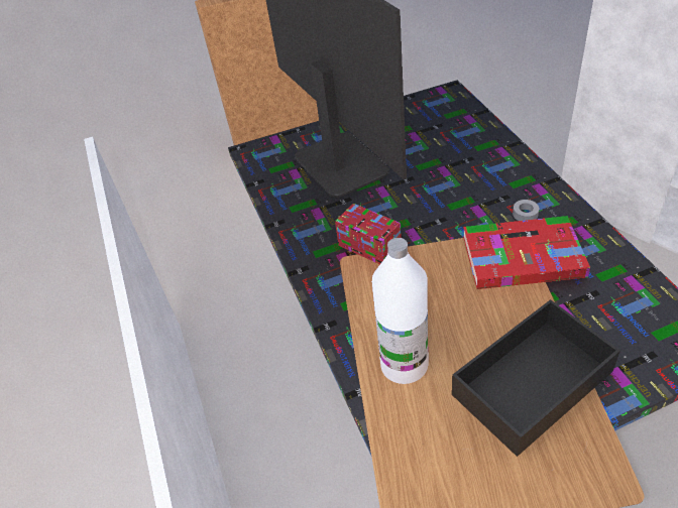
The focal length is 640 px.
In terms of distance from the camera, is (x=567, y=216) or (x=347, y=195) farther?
(x=347, y=195)

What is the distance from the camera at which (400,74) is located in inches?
45.46

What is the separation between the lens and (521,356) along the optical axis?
1155mm

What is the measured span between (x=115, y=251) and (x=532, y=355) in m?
0.82

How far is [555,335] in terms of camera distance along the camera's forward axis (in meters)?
1.18

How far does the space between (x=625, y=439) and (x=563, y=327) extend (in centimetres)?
70.2

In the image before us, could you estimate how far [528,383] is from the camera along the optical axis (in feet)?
3.65

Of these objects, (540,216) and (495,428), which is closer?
(495,428)

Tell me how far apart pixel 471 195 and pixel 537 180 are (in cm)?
16.6

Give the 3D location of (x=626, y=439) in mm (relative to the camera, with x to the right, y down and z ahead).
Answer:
(766, 497, 1655)

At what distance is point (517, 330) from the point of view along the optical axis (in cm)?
113.1

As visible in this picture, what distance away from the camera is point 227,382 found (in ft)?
6.34

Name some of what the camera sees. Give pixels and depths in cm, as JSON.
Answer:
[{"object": "box", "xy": [366, 233], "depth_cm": 132.3}, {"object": "bottle", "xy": [402, 314], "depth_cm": 100.7}, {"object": "book", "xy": [525, 252], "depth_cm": 129.9}]

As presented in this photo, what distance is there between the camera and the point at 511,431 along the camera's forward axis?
1.00 m

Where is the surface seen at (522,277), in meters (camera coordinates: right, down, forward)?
(0.369, 0.048, 1.263)

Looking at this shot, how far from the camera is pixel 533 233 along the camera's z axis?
4.382 feet

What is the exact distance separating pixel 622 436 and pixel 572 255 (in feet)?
2.23

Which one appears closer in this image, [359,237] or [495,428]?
[495,428]
